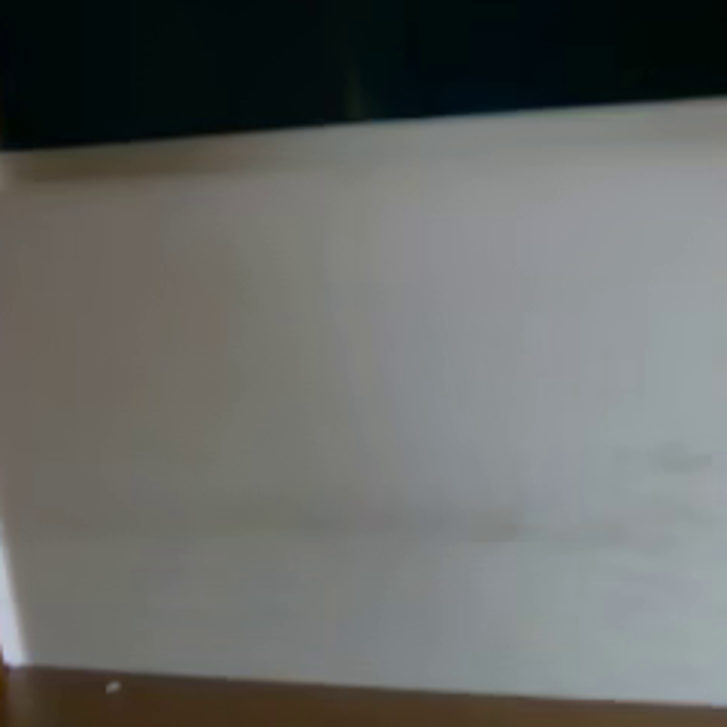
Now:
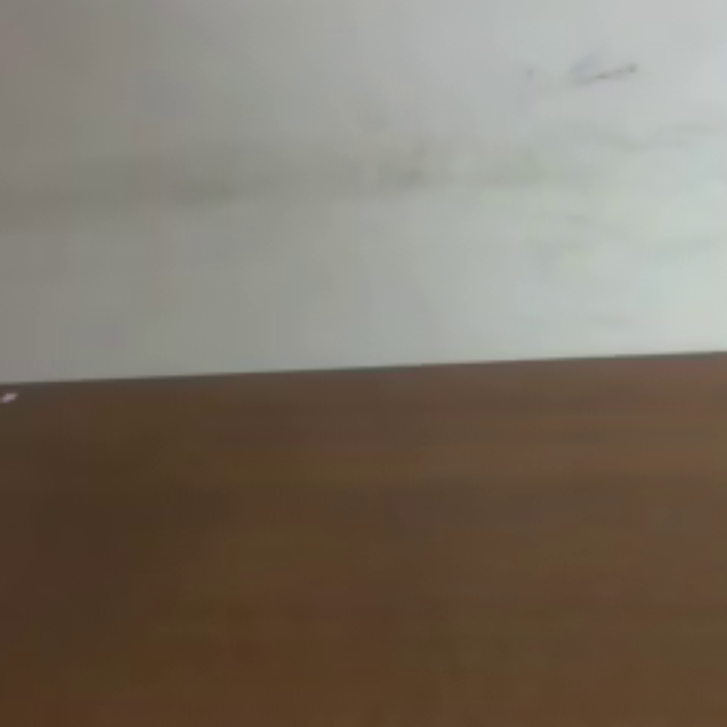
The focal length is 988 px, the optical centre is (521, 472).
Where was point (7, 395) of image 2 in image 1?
[112, 684]
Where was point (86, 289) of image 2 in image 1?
[199, 594]
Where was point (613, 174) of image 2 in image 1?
[683, 544]
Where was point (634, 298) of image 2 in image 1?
[696, 653]
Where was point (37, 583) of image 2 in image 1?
out of view
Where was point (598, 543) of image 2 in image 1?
out of view
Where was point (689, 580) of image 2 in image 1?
out of view
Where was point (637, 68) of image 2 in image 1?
[710, 460]
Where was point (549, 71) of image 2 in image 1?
[633, 455]
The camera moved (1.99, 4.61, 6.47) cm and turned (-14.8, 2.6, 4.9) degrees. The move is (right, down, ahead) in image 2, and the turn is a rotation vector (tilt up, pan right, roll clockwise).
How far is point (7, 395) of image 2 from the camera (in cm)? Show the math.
In image 1: (112, 684)
Lens distortion: small
With the camera's turn undone = (112, 684) rotated by (14.8, -2.6, -4.9) degrees = (79, 463)
Disparity in x = 79 - 7 = 72 px
Pixels from centre = 79 - 521 = -442 px
Depth = (focal length * move right - pixels from centre * move ahead) / disparity = (988 * 1.99 - (-442) * 6.47) / 72 = (1966.12 - (-2859.74)) / 72 = 4825.86 / 72 = 67.0 cm
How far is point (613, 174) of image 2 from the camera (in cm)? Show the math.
In image 1: (683, 544)
Lens distortion: small
With the camera's turn undone = (683, 544) rotated by (14.8, -2.6, -4.9) degrees = (634, 275)
Disparity in y = 275 - 174 = 101 px
Pixels from centre = 275 - 472 = -197 px
Depth = (focal length * move down - pixels from centre * move ahead) / disparity = (988 * 4.61 - (-197) * 6.47) / 101 = (4554.68 - (-1274.59)) / 101 = 5829.27 / 101 = 57.7 cm
